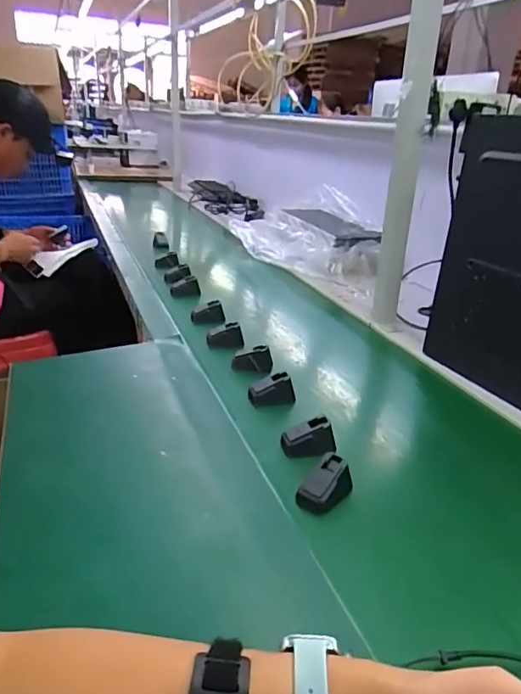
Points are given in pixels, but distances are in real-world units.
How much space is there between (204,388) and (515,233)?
1.679 ft

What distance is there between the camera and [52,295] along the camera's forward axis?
1.674 m

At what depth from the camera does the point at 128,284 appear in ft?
4.285

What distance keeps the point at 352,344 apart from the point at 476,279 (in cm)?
34.7

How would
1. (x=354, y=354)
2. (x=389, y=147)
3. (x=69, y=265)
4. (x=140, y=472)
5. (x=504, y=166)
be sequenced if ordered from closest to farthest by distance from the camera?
(x=140, y=472) < (x=504, y=166) < (x=354, y=354) < (x=389, y=147) < (x=69, y=265)

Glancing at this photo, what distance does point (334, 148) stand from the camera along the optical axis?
1687 mm

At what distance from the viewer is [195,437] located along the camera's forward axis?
0.682 metres

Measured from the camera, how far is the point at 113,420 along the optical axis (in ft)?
2.420

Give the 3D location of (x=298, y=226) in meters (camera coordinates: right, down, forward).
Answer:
(0.111, -0.354, 1.540)

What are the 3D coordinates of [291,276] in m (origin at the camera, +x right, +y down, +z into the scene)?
(0.087, -0.200, 1.477)

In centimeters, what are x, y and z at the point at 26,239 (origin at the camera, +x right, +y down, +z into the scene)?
(-74.1, -33.9, 163.8)

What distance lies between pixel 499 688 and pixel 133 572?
348 millimetres

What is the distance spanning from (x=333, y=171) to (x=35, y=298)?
108.2 cm

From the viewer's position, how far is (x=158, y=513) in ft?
1.853

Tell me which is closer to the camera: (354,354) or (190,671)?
(190,671)

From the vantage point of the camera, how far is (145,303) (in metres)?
1.224

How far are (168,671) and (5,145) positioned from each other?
1.598 m

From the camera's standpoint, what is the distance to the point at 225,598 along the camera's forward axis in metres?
0.476

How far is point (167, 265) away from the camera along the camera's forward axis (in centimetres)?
143.5

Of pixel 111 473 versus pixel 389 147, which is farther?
pixel 389 147

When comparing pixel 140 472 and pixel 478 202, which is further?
pixel 478 202

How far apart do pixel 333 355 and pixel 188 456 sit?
25.68 inches

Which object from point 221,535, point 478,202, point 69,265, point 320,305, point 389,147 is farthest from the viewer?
point 69,265
